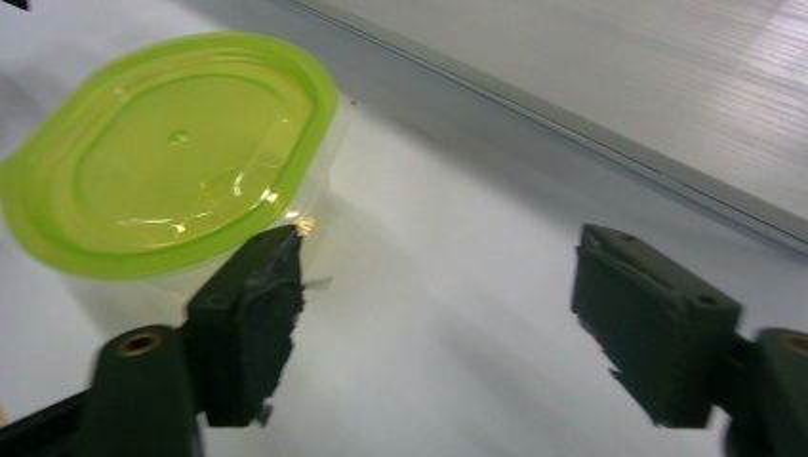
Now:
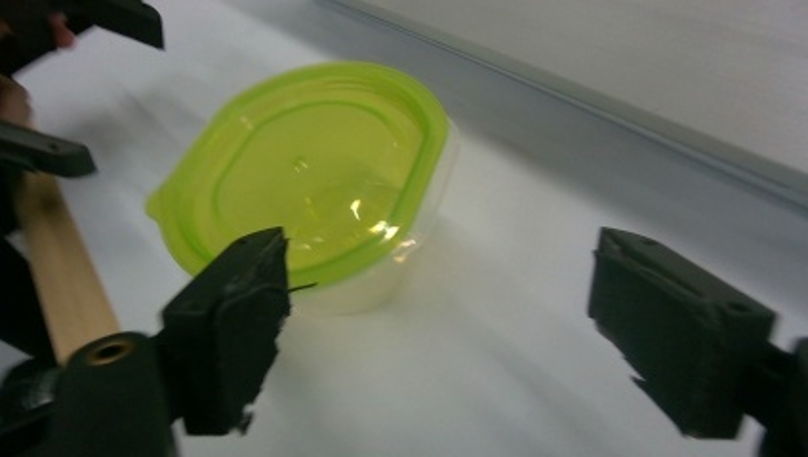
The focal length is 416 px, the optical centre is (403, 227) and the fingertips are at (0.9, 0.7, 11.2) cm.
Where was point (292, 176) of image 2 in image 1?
[169, 150]
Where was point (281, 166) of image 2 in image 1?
[157, 140]
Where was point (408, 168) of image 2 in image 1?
[294, 141]
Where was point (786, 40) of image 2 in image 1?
[662, 43]
